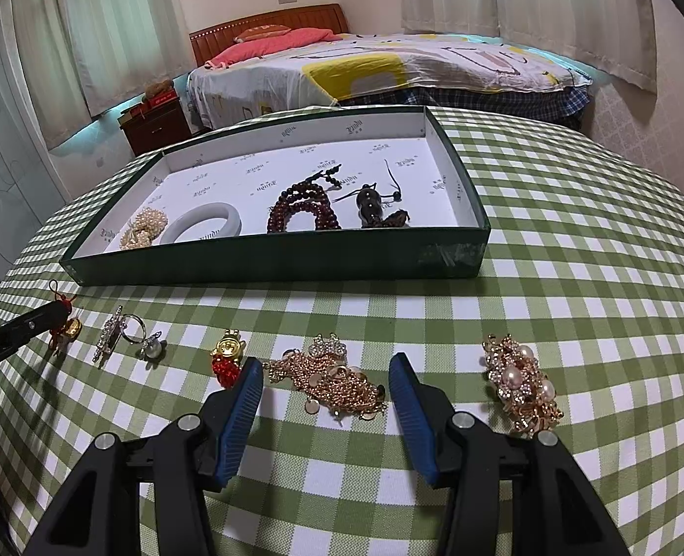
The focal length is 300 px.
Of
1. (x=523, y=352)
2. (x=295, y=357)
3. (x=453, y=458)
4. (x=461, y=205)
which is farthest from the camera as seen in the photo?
(x=461, y=205)

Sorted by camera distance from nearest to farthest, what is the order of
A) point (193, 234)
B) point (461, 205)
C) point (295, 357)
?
point (295, 357), point (461, 205), point (193, 234)

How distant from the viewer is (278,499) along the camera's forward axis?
91 mm

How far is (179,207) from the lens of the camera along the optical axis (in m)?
0.26

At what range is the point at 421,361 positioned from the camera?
0.13m

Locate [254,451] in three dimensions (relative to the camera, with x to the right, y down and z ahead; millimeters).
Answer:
(-36, 72, 106)

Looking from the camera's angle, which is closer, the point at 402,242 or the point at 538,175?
the point at 402,242

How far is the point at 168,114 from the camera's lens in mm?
1593

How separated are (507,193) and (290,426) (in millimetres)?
222

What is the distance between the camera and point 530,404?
0.10 meters

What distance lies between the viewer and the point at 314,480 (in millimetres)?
97

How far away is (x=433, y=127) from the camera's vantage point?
24.4 centimetres

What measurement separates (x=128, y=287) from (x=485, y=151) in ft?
1.14

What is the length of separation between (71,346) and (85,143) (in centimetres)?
254.5

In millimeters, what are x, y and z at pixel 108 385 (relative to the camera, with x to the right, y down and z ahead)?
(-139, 64, 132)

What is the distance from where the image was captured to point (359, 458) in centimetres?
10.1

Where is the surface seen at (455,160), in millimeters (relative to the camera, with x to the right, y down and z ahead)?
(78, -80, 184)

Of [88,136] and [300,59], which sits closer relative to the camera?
[300,59]

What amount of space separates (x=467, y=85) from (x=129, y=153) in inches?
95.88

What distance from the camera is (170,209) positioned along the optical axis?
0.26 meters

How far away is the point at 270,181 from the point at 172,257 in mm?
129

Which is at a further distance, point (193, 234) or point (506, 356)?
point (193, 234)
